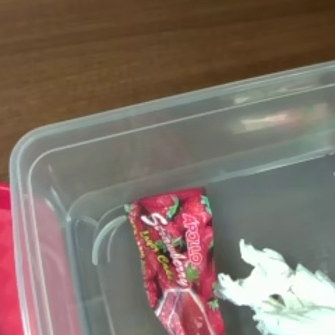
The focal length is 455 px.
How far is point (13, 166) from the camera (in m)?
0.216
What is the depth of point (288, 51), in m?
0.390
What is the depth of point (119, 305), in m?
0.288
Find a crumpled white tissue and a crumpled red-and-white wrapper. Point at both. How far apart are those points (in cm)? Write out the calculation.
Crumpled white tissue: at (297, 310), depth: about 26.3 cm
Crumpled red-and-white wrapper: at (188, 290), depth: about 28.1 cm
Offset in the image plane: about 6.4 cm
Depth offset = 28.1 - 26.3 = 1.8 cm
Distance = sqrt(offset in the image plane^2 + depth offset^2) = sqrt(6.4^2 + 1.8^2) = 6.6 cm
